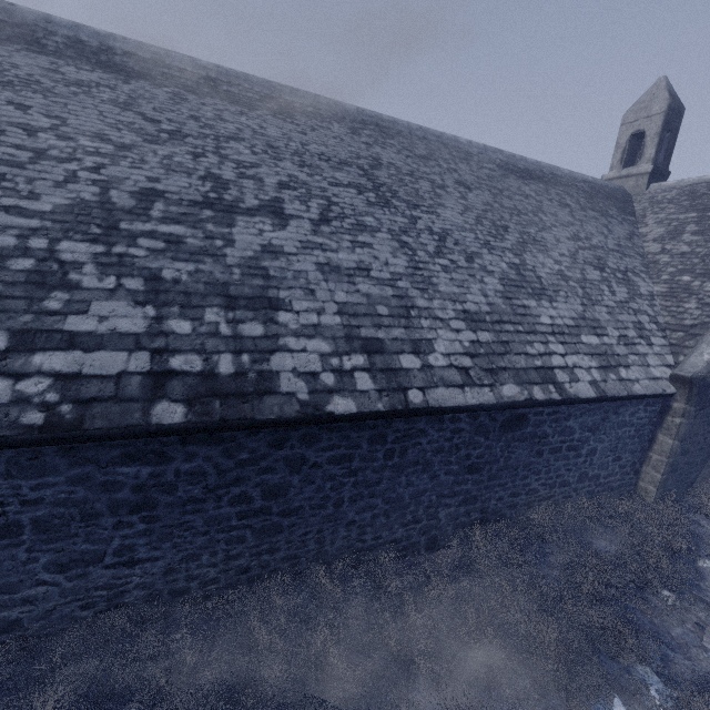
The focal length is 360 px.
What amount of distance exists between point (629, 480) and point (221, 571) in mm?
8947

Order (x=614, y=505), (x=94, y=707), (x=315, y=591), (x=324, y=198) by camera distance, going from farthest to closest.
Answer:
(x=614, y=505) > (x=324, y=198) > (x=315, y=591) > (x=94, y=707)

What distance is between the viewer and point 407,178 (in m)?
8.89

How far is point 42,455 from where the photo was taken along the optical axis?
11.9 feet

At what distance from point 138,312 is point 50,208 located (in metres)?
2.16

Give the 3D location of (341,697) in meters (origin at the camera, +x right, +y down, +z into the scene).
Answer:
(-0.15, 3.66, 3.80)

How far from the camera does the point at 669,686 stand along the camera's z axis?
446cm

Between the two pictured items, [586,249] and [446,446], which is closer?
[446,446]

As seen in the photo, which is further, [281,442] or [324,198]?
[324,198]

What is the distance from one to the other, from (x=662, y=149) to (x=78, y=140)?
764 inches

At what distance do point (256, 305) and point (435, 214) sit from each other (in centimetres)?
523

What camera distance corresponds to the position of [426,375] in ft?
18.0

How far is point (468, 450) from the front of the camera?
5988 millimetres

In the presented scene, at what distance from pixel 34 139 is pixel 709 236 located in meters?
16.2

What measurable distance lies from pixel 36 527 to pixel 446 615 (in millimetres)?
4877

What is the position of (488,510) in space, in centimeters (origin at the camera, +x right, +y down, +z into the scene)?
(249, 290, 660)

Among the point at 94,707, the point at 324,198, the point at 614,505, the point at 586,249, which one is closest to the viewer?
the point at 94,707

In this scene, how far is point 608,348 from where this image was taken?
25.2 feet

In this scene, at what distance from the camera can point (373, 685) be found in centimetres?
402

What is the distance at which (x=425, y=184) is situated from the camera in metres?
8.99

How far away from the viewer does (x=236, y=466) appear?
4.46m

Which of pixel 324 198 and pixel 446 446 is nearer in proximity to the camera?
pixel 446 446

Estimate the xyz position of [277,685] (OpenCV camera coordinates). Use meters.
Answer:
(-0.80, 3.44, 3.70)
